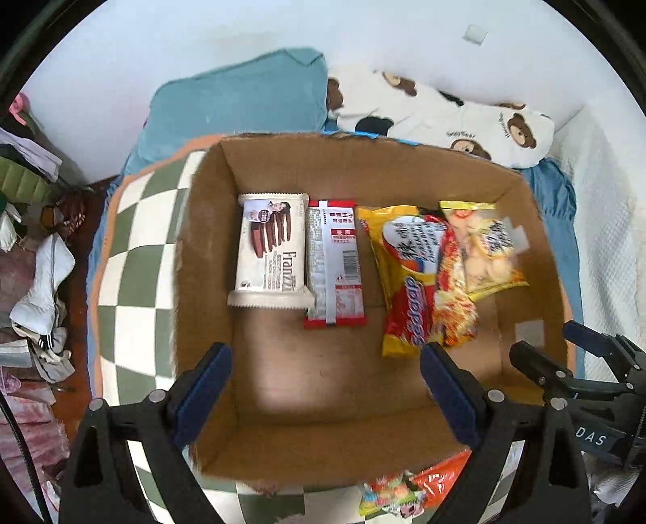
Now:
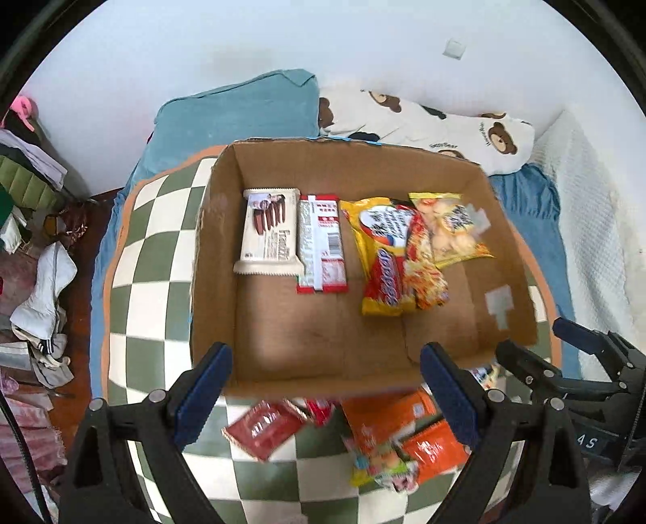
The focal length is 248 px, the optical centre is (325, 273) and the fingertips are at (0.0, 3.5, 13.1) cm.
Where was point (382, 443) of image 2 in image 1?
[393, 479]
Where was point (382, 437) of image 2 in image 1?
[394, 475]
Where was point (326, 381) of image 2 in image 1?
[337, 429]
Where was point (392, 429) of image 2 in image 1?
[404, 467]
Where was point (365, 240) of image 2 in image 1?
[388, 261]
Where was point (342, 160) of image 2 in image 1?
[361, 159]
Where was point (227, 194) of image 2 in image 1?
[214, 203]
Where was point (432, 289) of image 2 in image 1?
[462, 323]
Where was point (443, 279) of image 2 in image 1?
[475, 311]
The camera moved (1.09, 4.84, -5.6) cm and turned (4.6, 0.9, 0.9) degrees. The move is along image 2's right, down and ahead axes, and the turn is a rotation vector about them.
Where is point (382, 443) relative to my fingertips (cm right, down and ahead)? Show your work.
Same point in image 1: (393, 479)
Lens distortion: too large to triangulate
Depth ≈ 23.9 cm
Right of the camera ≈ 6.7 cm
Down from the camera ≈ 20.4 cm
From the fingertips = (right, down, depth) - fingertips = (6.7, 20.4, 23.9) - (0.0, 3.5, 13.1) = (6.7, 16.9, 10.8) cm
Between the fingers? no
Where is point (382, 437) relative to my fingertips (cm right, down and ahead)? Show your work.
Same point in image 1: (394, 475)
Lens distortion: too large to triangulate
Depth ≈ 23.8 cm
Right of the camera ≈ 6.7 cm
Down from the camera ≈ 19.3 cm
From the fingertips = (right, down, depth) - fingertips = (6.7, 19.3, 23.8) - (0.0, 3.5, 13.1) = (6.7, 15.8, 10.7) cm
Between the fingers? no
